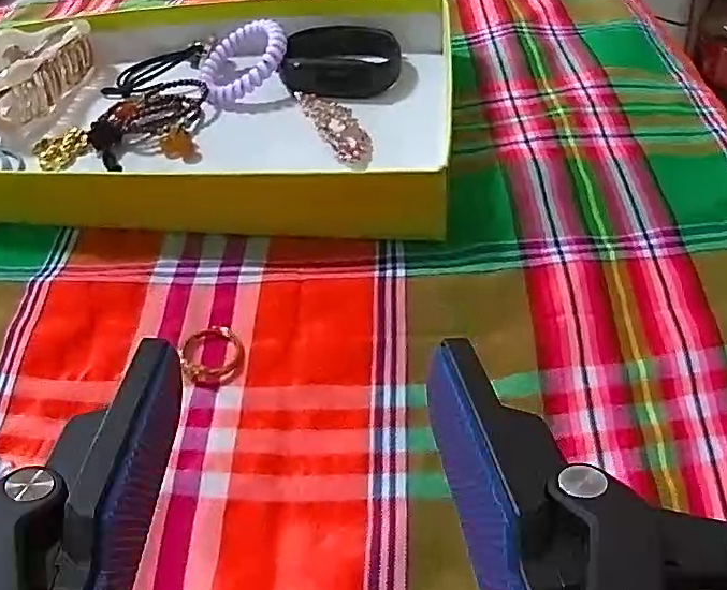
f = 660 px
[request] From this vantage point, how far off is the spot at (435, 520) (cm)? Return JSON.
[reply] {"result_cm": 17.7}
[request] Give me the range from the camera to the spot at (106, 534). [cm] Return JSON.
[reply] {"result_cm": 7.4}
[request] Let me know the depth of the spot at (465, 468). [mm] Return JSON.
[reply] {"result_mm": 98}
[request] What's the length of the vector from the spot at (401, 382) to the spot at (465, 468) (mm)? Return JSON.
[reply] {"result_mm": 112}
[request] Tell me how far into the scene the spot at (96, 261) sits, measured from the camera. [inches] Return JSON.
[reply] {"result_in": 9.9}
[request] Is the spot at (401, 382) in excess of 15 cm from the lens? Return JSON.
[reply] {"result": true}
